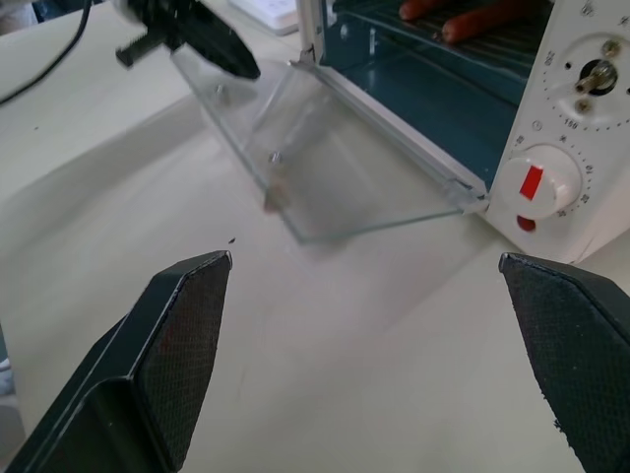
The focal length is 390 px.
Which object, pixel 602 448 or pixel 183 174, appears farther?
pixel 183 174

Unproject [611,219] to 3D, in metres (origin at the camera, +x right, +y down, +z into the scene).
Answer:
(0.177, -0.010, 0.224)

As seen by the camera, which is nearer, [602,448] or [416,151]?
[602,448]

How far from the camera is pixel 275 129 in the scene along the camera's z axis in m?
0.395

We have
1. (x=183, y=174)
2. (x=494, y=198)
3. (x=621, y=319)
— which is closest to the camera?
(x=621, y=319)

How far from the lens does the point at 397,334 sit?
0.241m

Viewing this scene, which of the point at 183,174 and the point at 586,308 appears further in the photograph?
the point at 183,174

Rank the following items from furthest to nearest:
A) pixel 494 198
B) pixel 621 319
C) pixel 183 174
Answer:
pixel 183 174 → pixel 494 198 → pixel 621 319

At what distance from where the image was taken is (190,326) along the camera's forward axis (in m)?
0.075

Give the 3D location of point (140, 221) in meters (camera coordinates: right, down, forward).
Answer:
(-0.147, -0.013, 0.334)

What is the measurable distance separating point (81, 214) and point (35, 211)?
51 mm

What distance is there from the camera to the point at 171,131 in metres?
0.414

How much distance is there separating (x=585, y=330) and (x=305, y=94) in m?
0.402

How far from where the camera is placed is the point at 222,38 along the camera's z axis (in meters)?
0.323

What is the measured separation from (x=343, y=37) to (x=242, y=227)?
0.737 ft

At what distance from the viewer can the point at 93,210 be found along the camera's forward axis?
351 millimetres

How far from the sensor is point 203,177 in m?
0.361

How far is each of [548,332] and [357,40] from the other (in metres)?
0.387

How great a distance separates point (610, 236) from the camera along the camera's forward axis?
0.799ft

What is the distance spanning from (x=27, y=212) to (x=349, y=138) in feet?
1.024

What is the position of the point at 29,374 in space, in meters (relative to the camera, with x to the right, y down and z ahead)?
(-0.189, 0.094, 0.258)

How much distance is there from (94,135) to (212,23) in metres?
0.202

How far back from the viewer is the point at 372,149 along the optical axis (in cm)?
35.4
